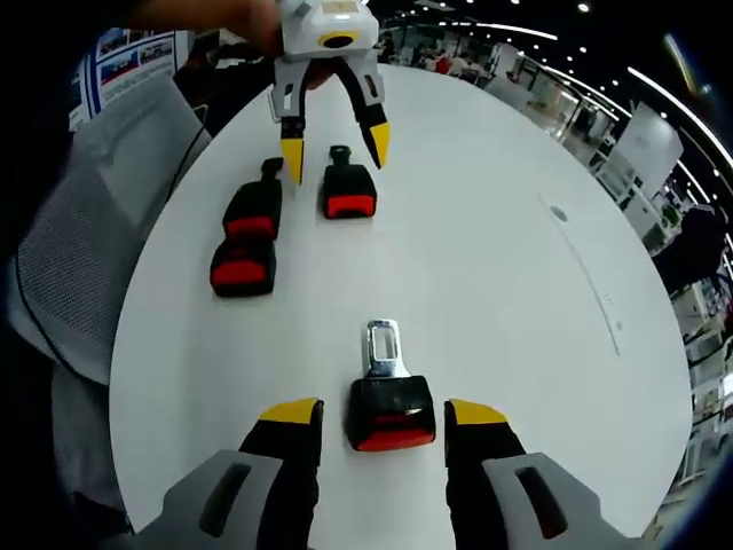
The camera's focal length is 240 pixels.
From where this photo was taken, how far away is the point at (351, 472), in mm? 125mm.
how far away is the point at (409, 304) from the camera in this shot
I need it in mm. About 197mm from the camera.
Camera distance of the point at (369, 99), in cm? Roughly 18.2cm from the viewpoint.
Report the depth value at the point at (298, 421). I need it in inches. Roughly 3.1in from the viewpoint.
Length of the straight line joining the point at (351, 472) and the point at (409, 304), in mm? It's about 137mm.
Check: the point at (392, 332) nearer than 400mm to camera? Yes
